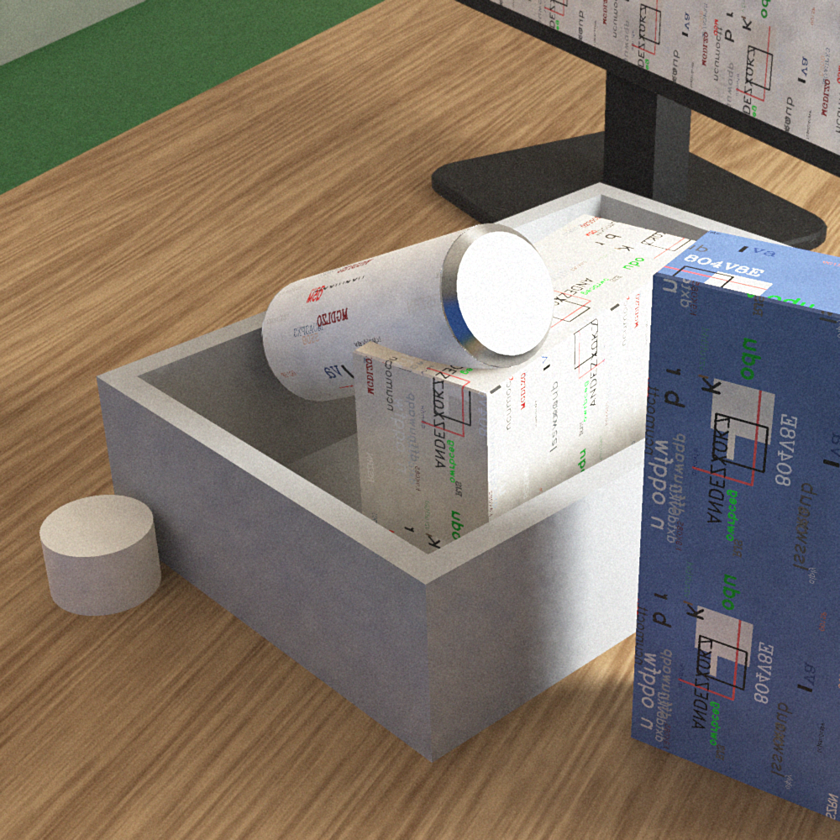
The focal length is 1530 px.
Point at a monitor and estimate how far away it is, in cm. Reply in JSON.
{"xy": [659, 67], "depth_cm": 86.5}
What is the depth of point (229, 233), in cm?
94.1
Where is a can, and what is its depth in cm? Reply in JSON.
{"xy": [413, 310], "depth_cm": 55.6}
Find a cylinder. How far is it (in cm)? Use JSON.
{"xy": [101, 554], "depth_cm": 59.0}
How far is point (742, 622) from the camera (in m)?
0.480
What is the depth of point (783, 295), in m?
0.428
